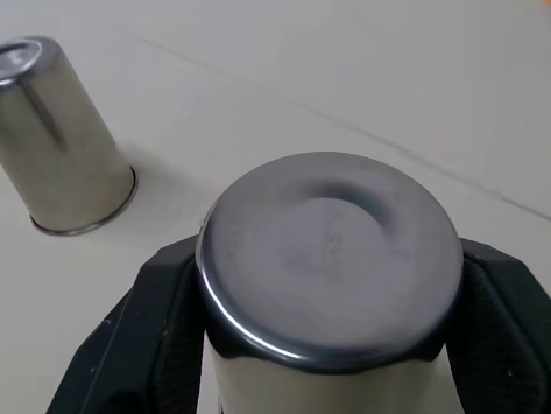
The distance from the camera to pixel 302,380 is 0.069 m.
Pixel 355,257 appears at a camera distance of 0.078 m.
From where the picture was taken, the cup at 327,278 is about 0.075 m away.
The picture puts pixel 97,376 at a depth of 0.060 m.
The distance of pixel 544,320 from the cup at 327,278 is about 0.032 m.
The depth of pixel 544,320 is 0.065 m.
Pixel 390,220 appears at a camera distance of 0.083 m.
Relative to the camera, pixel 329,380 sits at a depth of 0.068 m.
